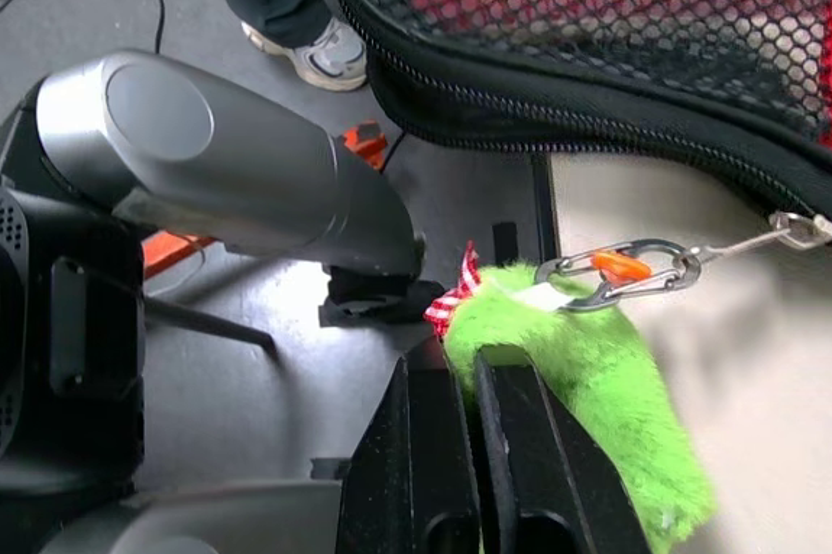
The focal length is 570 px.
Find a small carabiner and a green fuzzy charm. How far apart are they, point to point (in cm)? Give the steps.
Small carabiner: at (614, 265), depth ≈ 11.5 cm
Green fuzzy charm: at (605, 391), depth ≈ 9.9 cm
Gap in the image plane ≈ 2.4 cm
Depth gap = 11.5 − 9.9 = 1.6 cm
Total distance = √(gap in the image plane² + depth gap²) = √(2.4² + 1.6²) = 2.9 cm
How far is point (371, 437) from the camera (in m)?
0.073
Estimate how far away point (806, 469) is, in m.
0.132
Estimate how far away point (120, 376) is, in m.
0.246
